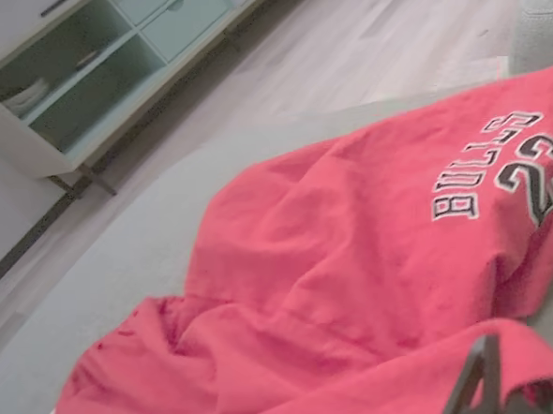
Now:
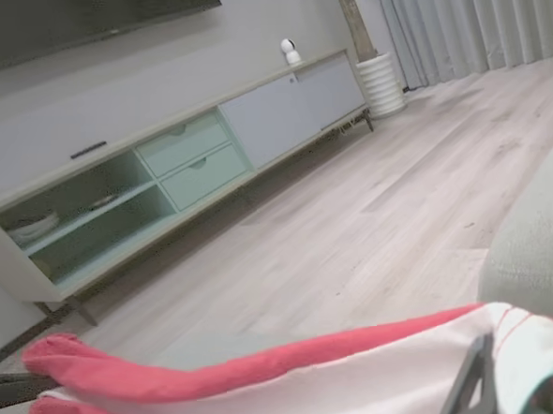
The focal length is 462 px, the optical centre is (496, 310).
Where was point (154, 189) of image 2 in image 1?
[136, 39]
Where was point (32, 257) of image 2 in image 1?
[32, 126]
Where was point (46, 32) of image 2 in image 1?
out of view
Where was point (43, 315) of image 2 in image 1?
[62, 190]
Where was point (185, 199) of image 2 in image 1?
[171, 49]
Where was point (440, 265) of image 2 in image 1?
[456, 80]
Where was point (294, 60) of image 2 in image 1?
out of view
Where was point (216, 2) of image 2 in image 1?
out of view
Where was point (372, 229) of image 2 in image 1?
[376, 55]
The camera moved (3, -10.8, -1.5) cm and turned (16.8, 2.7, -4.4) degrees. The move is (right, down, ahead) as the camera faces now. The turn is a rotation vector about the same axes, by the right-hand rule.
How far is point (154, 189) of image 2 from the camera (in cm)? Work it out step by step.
Match in image 1: (136, 39)
Lens distortion: too large to triangulate
Depth by eye ≈ 188.1 cm
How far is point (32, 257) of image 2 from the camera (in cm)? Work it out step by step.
Match in image 1: (32, 126)
Lens distortion: too large to triangulate
Depth by eye ≈ 158.0 cm
